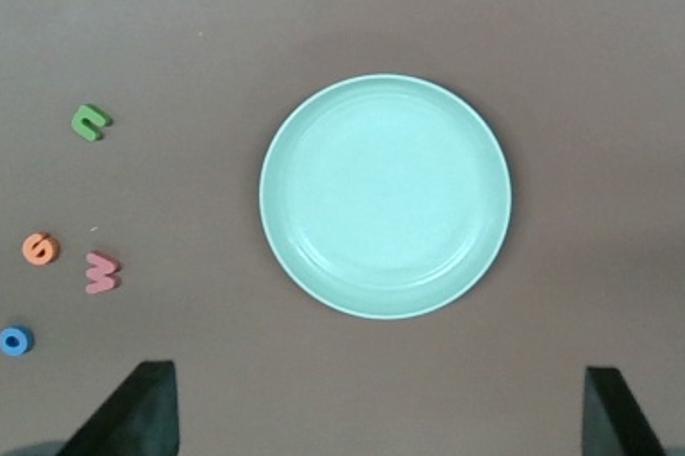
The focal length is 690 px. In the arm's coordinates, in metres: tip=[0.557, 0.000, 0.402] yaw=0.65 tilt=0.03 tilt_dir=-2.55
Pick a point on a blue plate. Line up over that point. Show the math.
Blue plate: pixel (385, 181)
Going straight down, the gripper lands at: (426, 147)
Offset right in the picture ≈ -0.034 m
Offset up in the picture ≈ -0.028 m
Picture right, in the arm's axes = (cos(yaw), sin(yaw)) = (cos(0.65), sin(0.65)) = (0.796, 0.605)
Picture up, in the arm's axes = (-sin(yaw), cos(yaw)) = (-0.605, 0.796)
Move = offset right * picture right + offset up * picture up = -0.034 * (0.796, 0.605) + (-0.028) * (-0.605, 0.796) = (-0.010, -0.043) m
New position = tip + move = (0.557, 0.000) + (-0.010, -0.043) = (0.547, -0.043) m
Length of the move = sqrt((-0.010)^2 + (-0.043)^2) = 0.044 m
Lined up to begin with (within 0.02 m)? 0.044 >= 0.02, so no
